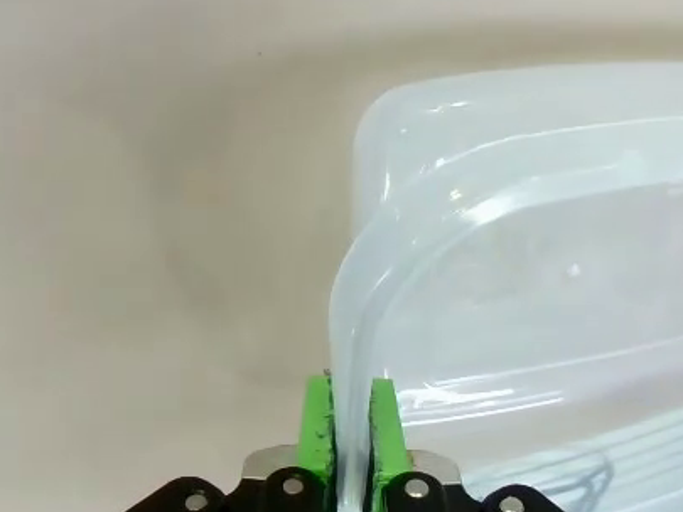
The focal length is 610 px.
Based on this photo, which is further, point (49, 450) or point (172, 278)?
point (49, 450)

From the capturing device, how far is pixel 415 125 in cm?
20.0

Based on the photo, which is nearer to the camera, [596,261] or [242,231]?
[242,231]

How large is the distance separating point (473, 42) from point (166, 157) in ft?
0.354

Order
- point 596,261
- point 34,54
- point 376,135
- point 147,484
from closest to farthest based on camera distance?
point 34,54 < point 376,135 < point 596,261 < point 147,484

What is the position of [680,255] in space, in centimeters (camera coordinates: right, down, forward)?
(15.4, -0.1, 24.9)

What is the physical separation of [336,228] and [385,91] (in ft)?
0.172

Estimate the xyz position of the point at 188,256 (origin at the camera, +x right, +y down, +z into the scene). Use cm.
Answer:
(-5.5, 0.0, 21.6)

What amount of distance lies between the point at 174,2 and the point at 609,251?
19.2 cm

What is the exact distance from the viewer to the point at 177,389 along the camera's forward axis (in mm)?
249

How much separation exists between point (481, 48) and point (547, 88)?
0.096ft

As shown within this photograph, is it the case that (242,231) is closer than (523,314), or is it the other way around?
(242,231)

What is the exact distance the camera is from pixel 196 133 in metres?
0.193

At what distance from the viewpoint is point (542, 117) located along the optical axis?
0.667 ft

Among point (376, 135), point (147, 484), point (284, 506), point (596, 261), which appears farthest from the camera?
point (147, 484)

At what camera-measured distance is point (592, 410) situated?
29.1 centimetres

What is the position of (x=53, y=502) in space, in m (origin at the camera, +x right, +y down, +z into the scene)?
(-0.152, 0.131, 0.280)

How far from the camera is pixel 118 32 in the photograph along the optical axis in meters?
0.170

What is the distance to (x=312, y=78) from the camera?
189mm

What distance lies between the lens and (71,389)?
0.792ft

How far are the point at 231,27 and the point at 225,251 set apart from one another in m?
0.080

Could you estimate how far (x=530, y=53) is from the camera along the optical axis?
195mm

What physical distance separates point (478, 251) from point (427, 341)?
0.045 meters
